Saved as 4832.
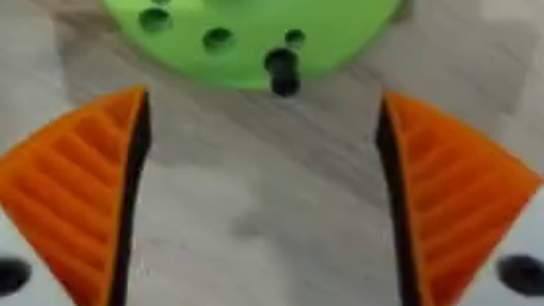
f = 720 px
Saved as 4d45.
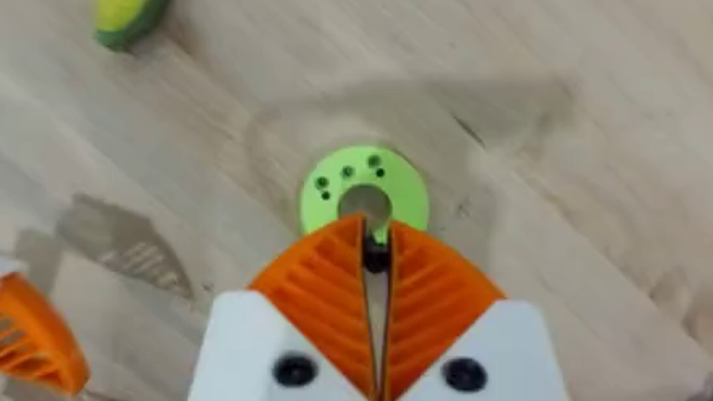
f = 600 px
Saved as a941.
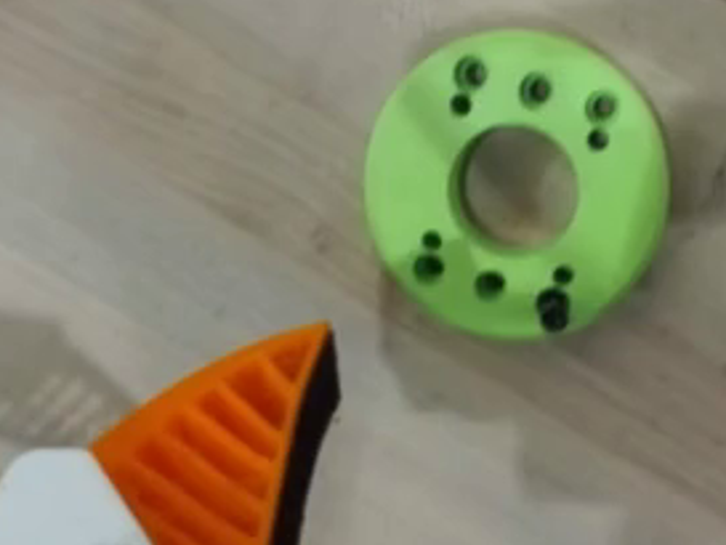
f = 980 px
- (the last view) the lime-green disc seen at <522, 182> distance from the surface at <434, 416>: 72 mm
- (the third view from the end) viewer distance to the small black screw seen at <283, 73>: 204 mm
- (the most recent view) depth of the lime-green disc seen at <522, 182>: 253 mm
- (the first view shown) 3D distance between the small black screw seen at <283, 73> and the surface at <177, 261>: 107 mm
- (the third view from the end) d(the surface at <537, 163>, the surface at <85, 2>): 164 mm
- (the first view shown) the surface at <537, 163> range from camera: 261 mm
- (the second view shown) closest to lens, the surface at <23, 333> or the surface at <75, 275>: the surface at <23, 333>
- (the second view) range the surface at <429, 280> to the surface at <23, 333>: 193 mm
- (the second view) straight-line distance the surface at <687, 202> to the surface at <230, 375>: 386 mm
